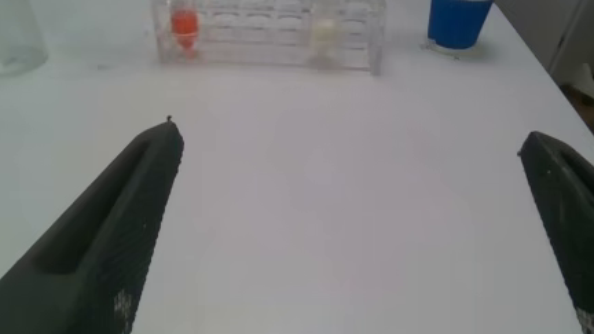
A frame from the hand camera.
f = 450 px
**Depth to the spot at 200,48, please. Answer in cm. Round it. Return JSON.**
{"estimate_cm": 49}

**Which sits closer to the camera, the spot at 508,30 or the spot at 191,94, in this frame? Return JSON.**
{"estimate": "spot at 191,94"}

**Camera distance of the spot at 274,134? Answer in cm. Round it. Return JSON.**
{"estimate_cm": 40}

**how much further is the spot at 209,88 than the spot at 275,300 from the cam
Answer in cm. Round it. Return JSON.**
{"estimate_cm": 17}

